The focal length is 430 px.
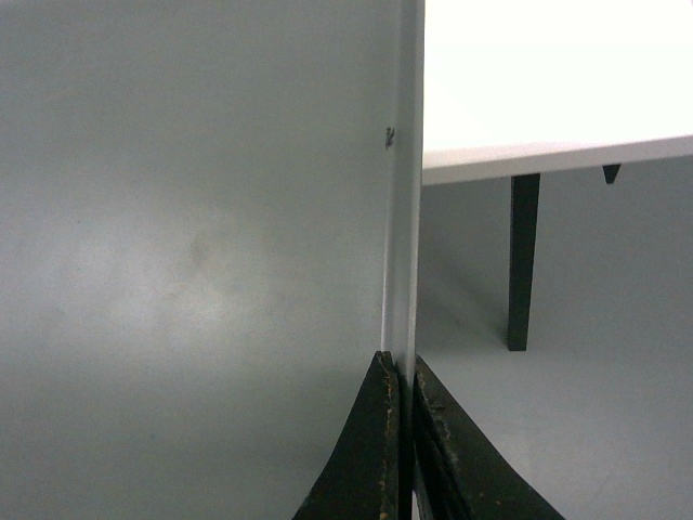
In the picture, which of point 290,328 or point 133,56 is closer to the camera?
point 290,328

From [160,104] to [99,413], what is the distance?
0.328 feet

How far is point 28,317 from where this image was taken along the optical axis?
5.26 inches

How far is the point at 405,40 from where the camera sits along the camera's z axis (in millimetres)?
127

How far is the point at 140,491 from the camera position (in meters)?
0.114

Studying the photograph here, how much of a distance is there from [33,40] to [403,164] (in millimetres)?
157

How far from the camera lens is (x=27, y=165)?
0.492 ft

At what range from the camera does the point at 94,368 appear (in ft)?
0.410

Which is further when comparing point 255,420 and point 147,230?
point 147,230

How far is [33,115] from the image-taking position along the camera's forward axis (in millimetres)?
157

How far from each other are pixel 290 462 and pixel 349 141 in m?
0.089

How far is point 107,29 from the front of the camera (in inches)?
6.29

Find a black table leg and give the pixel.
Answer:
(522,261)

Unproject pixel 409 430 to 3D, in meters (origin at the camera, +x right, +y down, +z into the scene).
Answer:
(0.011, 0.032, 0.085)

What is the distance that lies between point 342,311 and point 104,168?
0.096 meters

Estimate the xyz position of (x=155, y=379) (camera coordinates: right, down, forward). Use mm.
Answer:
(-55, 31, 120)

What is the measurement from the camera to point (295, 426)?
108mm

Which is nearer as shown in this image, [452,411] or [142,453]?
[452,411]
